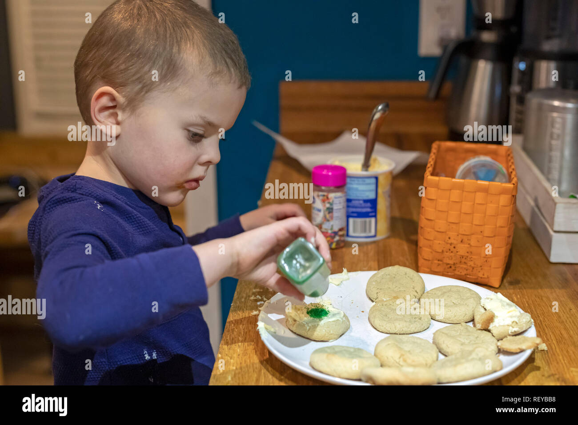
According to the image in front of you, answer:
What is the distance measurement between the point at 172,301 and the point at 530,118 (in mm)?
841

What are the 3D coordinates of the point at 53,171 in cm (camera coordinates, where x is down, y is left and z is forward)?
(-16, 94, 237)

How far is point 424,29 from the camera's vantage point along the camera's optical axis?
5.70 ft

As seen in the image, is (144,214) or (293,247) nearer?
(293,247)

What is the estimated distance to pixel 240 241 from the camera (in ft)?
2.45

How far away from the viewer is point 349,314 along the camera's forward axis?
0.86 m

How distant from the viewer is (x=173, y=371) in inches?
36.9

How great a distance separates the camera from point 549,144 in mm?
1120

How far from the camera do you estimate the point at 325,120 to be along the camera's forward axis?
1.83 meters

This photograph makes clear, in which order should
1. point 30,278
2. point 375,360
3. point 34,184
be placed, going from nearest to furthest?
point 375,360
point 34,184
point 30,278

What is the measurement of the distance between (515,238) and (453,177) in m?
0.17

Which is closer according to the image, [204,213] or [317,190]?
[317,190]

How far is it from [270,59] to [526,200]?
0.92m

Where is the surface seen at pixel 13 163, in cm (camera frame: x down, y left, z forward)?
(-20, 112, 242)

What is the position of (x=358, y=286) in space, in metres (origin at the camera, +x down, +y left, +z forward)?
(0.12, -0.11, 0.93)

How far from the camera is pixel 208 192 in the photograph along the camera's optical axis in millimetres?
1898

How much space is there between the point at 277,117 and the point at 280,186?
525 mm

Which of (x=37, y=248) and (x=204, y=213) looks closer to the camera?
(x=37, y=248)

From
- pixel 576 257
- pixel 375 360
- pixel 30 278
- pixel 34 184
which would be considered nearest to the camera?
pixel 375 360

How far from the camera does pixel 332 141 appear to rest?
5.53ft

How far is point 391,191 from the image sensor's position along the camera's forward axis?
133cm

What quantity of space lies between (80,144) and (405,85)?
1391mm

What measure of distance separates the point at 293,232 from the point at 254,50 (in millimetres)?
1133
